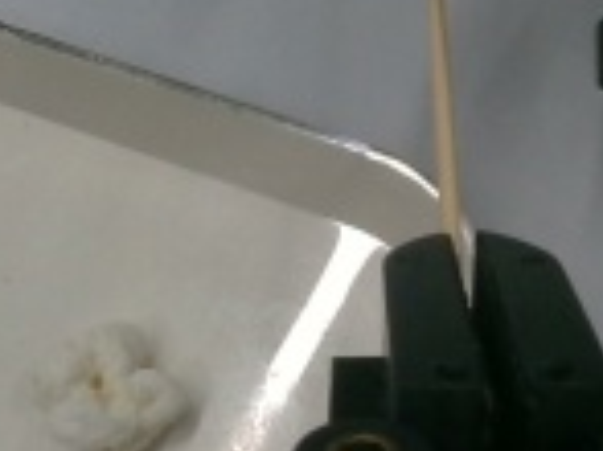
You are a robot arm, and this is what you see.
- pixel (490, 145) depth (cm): 17.5
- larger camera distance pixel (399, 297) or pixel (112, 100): pixel (112, 100)
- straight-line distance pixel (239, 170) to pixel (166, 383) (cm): 4.4
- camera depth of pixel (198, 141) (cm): 17.0
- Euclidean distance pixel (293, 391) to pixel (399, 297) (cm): 6.8
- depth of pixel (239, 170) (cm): 17.0
